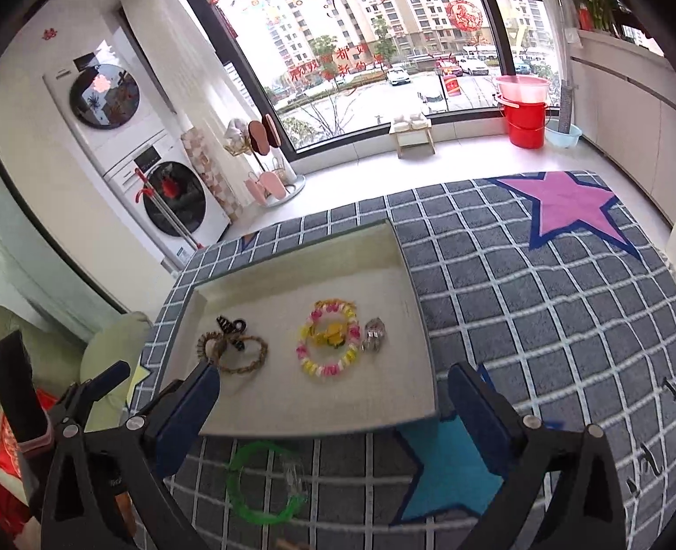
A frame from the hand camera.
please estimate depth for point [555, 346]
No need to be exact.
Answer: I'd estimate 0.16 metres.
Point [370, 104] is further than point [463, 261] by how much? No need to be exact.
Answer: It's 1.37 metres deeper.
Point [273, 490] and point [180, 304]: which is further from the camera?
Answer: Point [180, 304] is more distant.
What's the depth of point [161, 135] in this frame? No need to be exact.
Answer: Around 1.26 metres.
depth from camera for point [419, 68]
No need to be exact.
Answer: About 1.36 metres from the camera.
